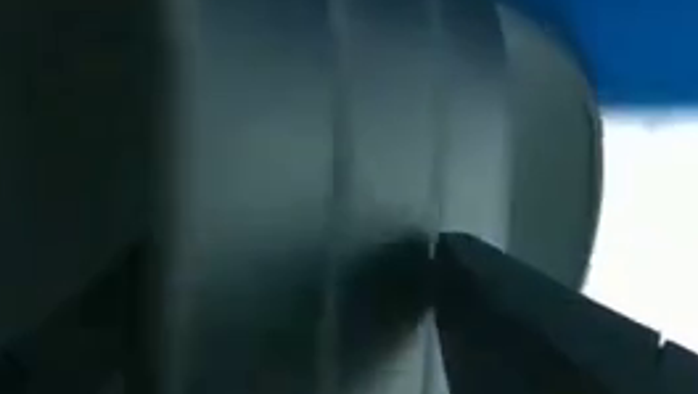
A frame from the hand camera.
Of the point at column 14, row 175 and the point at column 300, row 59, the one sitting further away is the point at column 14, row 175.
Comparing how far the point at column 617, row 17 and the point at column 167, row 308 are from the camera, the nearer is the point at column 167, row 308.
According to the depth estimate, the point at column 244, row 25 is 8.6 centimeters from the camera.
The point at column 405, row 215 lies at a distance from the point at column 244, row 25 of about 3.7 centimeters.
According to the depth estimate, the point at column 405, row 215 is 11.2 centimeters from the camera.
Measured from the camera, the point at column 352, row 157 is 10.2 centimeters away.
